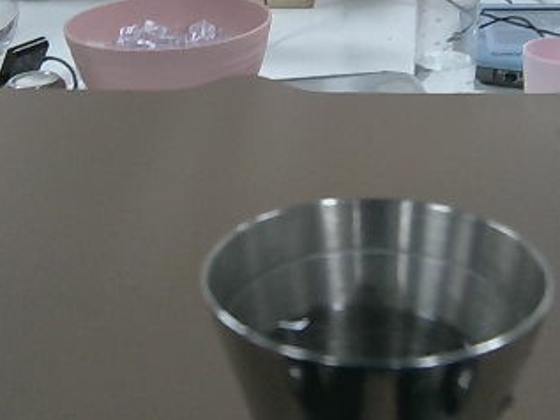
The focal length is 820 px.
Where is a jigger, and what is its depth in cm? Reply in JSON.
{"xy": [378, 325], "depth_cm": 22.0}
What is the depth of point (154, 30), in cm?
81.3
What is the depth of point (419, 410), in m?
0.161
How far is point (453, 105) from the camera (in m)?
0.549
